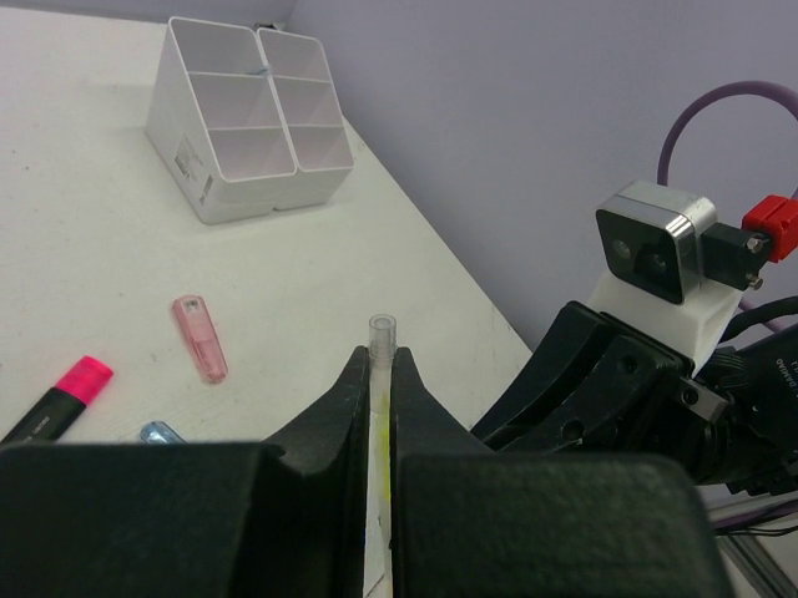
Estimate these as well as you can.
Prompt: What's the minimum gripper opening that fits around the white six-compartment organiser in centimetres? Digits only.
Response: 21.9

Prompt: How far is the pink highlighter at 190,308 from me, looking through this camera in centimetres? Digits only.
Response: 43.7

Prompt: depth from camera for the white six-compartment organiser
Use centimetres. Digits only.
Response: 51.7

